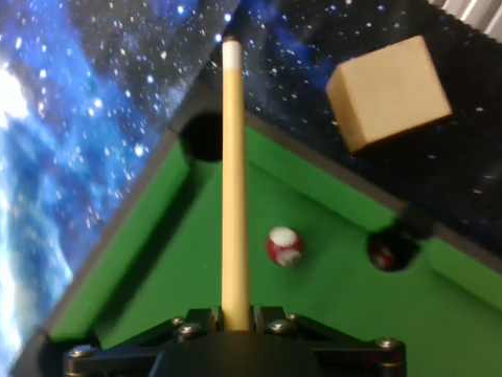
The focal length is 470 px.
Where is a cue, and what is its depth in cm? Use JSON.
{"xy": [234, 192], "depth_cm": 18.4}
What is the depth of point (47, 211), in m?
0.375
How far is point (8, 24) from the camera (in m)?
0.385
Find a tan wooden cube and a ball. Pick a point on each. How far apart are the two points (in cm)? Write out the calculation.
Tan wooden cube: pixel (385, 93), depth ≈ 31.4 cm
Ball: pixel (283, 240), depth ≈ 29.5 cm
Offset in the image plane ≈ 11.7 cm
Depth offset = 31.4 - 29.5 = 1.9 cm
Total distance = sqrt(offset in the image plane^2 + depth offset^2) = sqrt(11.7^2 + 1.9^2) = 11.9 cm
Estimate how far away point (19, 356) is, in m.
0.306
